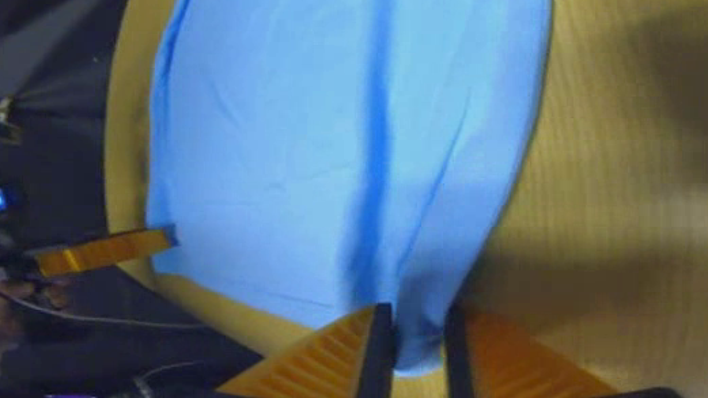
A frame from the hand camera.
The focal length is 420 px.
### Give me the depth of pixel (258, 250). Reply in plain English.
The distance between the lens and pixel (258, 250) is 26.2 centimetres.

### Distance of pixel (295, 205) from the lens? Reply in plain English.
From where the picture was taken, pixel (295, 205) is about 22.7 centimetres away.

### Depth to pixel (623, 155), please. Reply in plain English.
Looking through the camera, pixel (623, 155) is about 11.2 centimetres away.

### Of the two, pixel (89, 160) and pixel (527, 57), which is closest to the camera? Reply in plain English.
Depth-wise, of pixel (89, 160) and pixel (527, 57), the nearer is pixel (527, 57).

### Of pixel (473, 175) and pixel (532, 378), which is a longer way from the camera? Reply in plain English.
Of the pair pixel (473, 175) and pixel (532, 378), the one farther out is pixel (473, 175).

### Can you measure pixel (258, 250) to pixel (527, 57)? Reply in plain English.
Pixel (258, 250) and pixel (527, 57) are 20.5 centimetres apart.

